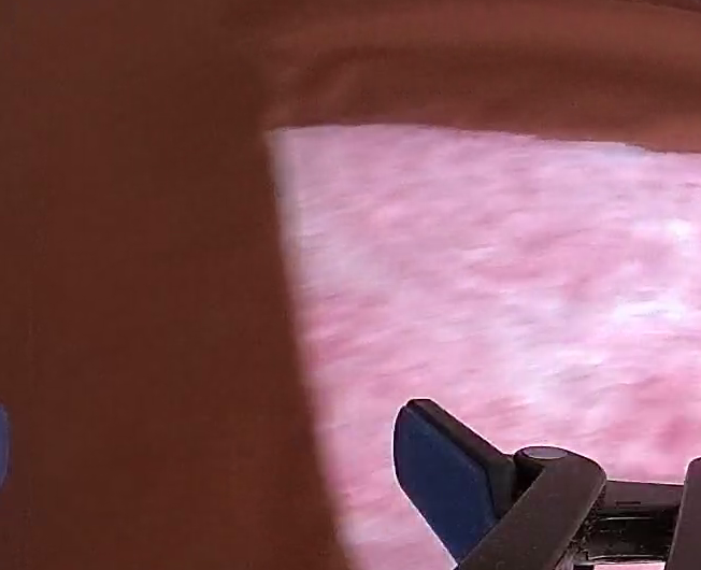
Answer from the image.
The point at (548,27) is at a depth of 345 millimetres.
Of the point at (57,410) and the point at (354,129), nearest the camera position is the point at (57,410).
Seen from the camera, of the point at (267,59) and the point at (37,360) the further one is the point at (267,59).
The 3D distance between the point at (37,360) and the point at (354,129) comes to 156 millimetres.
